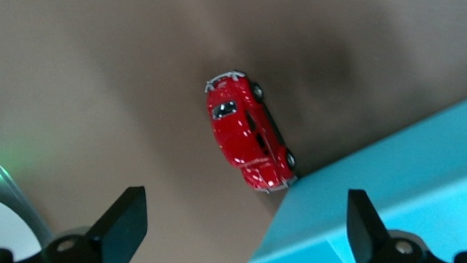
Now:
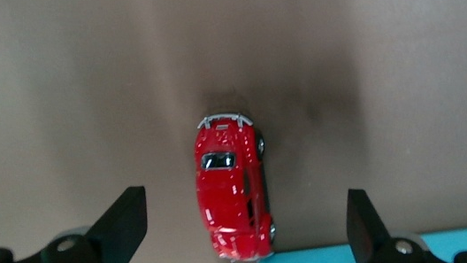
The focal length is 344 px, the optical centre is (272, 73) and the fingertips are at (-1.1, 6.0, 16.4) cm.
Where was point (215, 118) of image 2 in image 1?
[215, 80]
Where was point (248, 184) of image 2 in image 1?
[253, 122]
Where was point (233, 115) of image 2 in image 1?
[228, 73]
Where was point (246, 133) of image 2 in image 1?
[241, 83]
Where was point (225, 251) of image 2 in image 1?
[256, 183]
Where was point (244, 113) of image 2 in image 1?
[237, 70]
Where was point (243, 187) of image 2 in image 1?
[249, 125]
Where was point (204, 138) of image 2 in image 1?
[212, 98]
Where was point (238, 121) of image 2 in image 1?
[232, 76]
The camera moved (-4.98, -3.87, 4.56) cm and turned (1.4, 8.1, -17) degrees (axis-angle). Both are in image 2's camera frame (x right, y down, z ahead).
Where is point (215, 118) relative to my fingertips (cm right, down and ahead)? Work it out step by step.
In image 1: (215, 80)
Lens distortion: small
Without the rotation = (215, 80) rotated by (-1.4, -8.1, 17) degrees = (163, 64)
Disparity in y = 64 − 118 = -54 px
Pixels from centre = 64 − 73 = -9 px
Depth = (focal length × move down − pixels from centre × move ahead) / disparity = (344 × (-3.87) − (-9) × 4.56) / (-54) = (-1331.28 − (-41.04)) / (-54) = -1290.24 / (-54) = 23.9 cm
Right of the camera = (x − centre x) × depth / focal length = (215 − 272) × 23.9 / 344 = -4.0 cm
Down from the camera = (y − centre y) × depth / focal length = (118 − 73) × 23.9 / 344 = 3.1 cm
Offset = (right, down, depth) − fingertips = (-4.0, 3.1, 23.9) − (-1.1, 6.0, 16.4) = (-2.9, -2.9, 7.5) cm
Would closing now pinch that exact spot? no
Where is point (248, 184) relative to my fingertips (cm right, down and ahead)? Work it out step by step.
In image 1: (253, 122)
Lens distortion: small
Without the rotation = (253, 122) rotated by (-1.4, -8.1, 17) degrees = (189, 116)
Disparity in y = 116 − 184 = -68 px
Pixels from centre = 116 − 73 = 43 px
Depth = (focal length × move down − pixels from centre × move ahead) / disparity = (344 × (-3.87) − 43 × 4.56) / (-68) = (-1331.28 − 196.08) / (-68) = -1527.36 / (-68) = 22.5 cm
Right of the camera = (x − centre x) × depth / focal length = (248 − 272) × 22.5 / 344 = -1.6 cm
Down from the camera = (y − centre y) × depth / focal length = (184 − 73) × 22.5 / 344 = 7.3 cm
Offset = (right, down, depth) − fingertips = (-1.6, 7.3, 22.5) − (-1.1, 6.0, 16.4) = (-0.5, 1.3, 6.1) cm
Would closing now pinch that exact spot? no
